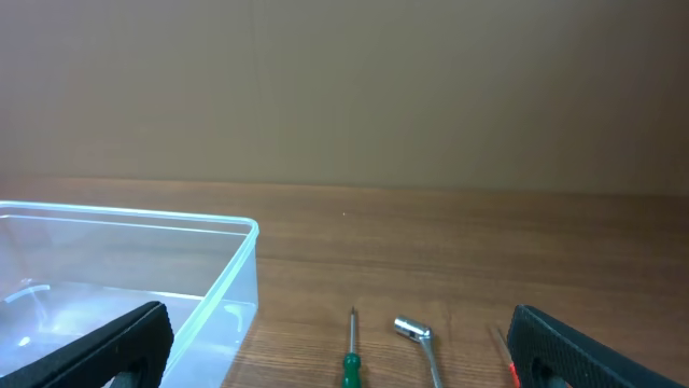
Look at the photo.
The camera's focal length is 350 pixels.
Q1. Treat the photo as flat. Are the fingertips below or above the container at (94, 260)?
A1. Below.

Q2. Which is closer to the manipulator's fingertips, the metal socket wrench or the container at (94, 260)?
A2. The metal socket wrench.

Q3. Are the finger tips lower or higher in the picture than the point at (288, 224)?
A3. Lower.

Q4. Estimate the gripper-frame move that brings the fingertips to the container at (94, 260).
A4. Left 0.270 m; down 0.152 m; forward 0.238 m.

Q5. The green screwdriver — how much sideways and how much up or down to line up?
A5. Right 0.008 m; down 0.177 m.

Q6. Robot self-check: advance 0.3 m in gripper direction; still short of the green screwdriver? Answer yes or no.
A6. No.

